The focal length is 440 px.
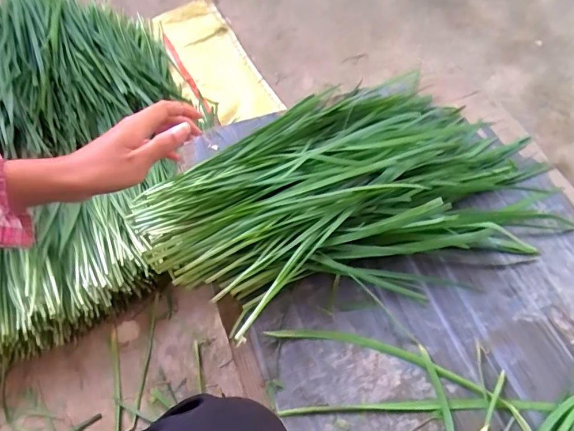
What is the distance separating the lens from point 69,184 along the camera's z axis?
0.33 m

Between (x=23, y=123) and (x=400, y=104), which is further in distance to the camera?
(x=23, y=123)

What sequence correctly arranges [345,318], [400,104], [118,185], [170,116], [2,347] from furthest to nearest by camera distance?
1. [2,347]
2. [400,104]
3. [345,318]
4. [170,116]
5. [118,185]

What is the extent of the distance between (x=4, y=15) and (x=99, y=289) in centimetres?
63.8

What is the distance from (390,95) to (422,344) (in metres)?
0.30

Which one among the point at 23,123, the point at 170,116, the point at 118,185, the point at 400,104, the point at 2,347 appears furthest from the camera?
the point at 23,123

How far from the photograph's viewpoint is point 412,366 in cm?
41.4

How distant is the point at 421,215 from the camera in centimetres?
43.2

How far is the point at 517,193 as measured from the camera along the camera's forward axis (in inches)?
20.10

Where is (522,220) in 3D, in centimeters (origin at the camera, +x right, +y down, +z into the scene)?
(25.7, 0.5, 50.1)

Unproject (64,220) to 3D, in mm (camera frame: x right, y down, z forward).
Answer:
(-365, 8, 705)

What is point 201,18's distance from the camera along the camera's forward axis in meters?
1.23

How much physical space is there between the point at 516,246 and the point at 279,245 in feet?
0.83

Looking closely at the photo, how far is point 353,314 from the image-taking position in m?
0.44

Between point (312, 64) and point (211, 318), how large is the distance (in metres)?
0.62

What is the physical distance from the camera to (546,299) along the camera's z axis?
45.3cm

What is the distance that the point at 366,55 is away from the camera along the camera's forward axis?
1077mm

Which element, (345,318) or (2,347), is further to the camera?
(2,347)

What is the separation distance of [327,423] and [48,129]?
0.72 m

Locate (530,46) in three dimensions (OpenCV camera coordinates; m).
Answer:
(0.572, -0.398, 1.082)

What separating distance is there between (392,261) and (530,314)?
0.457 feet

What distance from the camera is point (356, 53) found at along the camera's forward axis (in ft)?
3.51

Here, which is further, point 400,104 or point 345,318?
point 400,104
